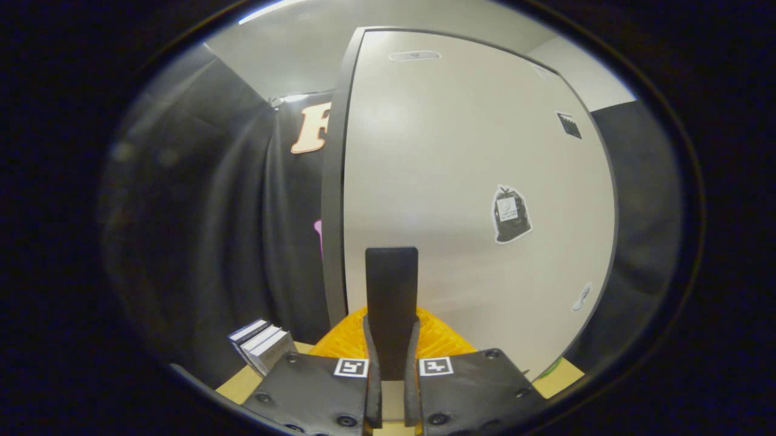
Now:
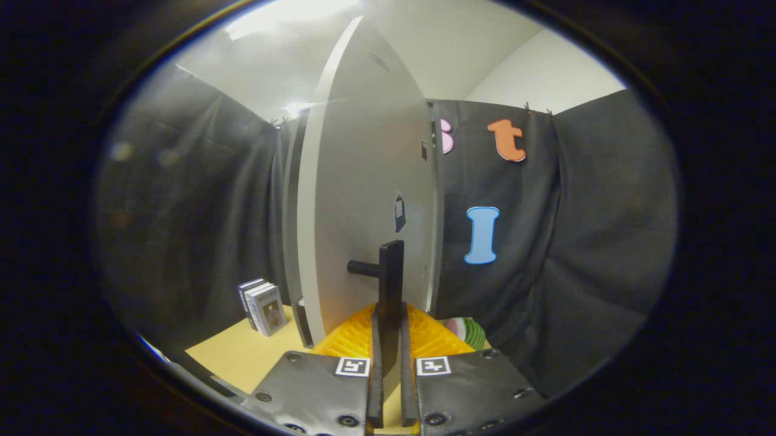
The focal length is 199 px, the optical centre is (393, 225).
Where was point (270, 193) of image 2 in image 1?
[264, 188]
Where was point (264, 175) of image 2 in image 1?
[256, 164]
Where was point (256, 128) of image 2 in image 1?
[250, 106]
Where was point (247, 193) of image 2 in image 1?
[234, 188]
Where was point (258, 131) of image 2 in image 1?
[252, 110]
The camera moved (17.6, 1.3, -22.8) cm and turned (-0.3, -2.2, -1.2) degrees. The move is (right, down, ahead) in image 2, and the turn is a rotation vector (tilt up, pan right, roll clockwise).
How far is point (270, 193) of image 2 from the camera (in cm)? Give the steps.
In image 1: (264, 188)
Lens distortion: too large to triangulate
Depth by eye ≈ 96.4 cm
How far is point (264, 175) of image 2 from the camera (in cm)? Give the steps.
In image 1: (256, 164)
Lens distortion: too large to triangulate
Depth by eye ≈ 91.5 cm
